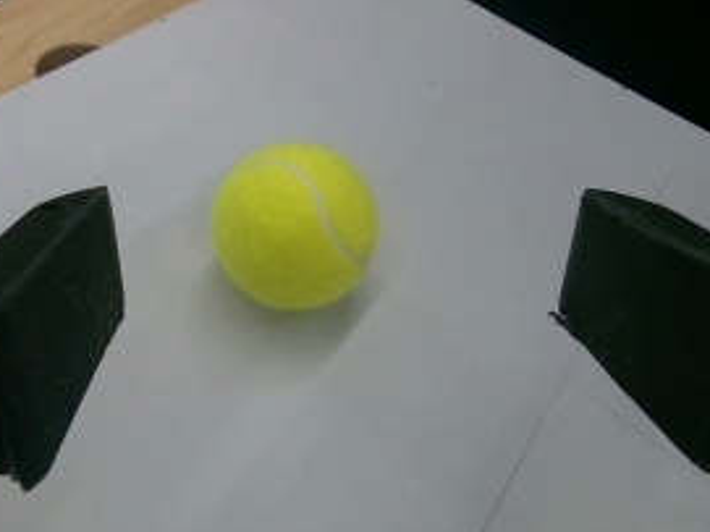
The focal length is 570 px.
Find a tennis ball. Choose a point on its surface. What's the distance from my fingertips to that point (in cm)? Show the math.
Where the fingertips would meet: at (330, 245), depth ≈ 10.8 cm
Tennis ball: at (297, 224), depth ≈ 20.1 cm
Forward = object depth - fingertip depth = 20.1 - 10.8 = 9.3 cm
Right of the fingertips ≈ -0.8 cm
Down from the fingertips ≈ -1.2 cm
Straight-line distance = sqrt(forward^2 + right^2 + down^2) = sqrt(9.3^2 + (-0.8)^2 + (-1.2)^2) = 9.4 cm
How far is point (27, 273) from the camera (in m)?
0.074
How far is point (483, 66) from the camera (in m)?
0.386
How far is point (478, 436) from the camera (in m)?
0.229
